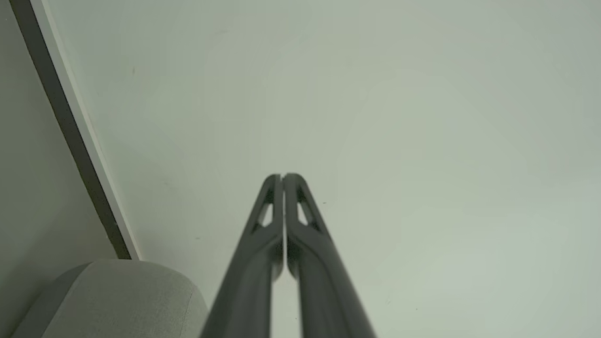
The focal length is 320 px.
the depth at the seat at (112, 321)?
=> 0.544 m.
Is pixel (533, 125) farther from the camera than pixel (149, 204), or is it the other way around?
=> Pixel (149, 204).
How much further from the camera does pixel (483, 321) appear to be than pixel (160, 246)?
=> 0.249 m.
Work out how far pixel (483, 321) is from the seat at (112, 321).
=> 1.181 m.
